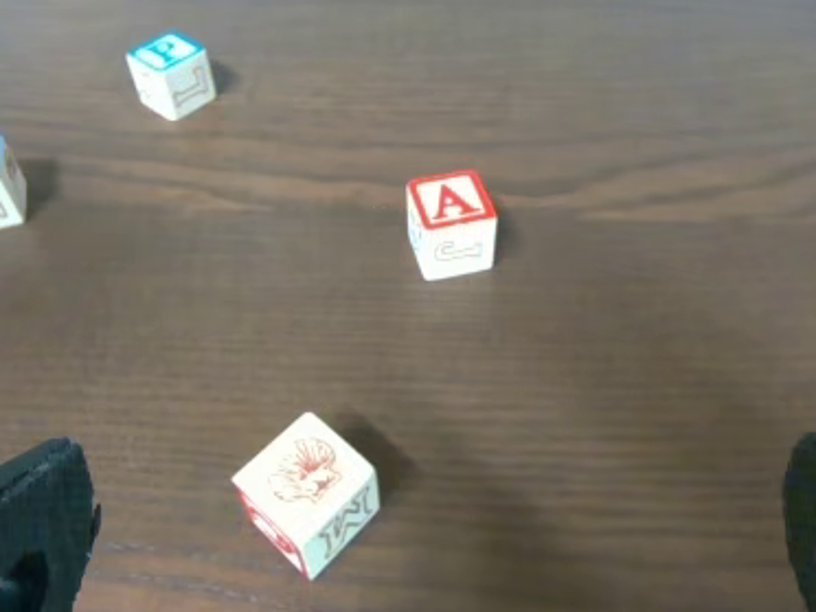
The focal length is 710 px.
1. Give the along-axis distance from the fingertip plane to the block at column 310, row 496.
Around 80mm.
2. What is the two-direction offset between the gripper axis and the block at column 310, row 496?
Left: 34mm, down: 80mm.
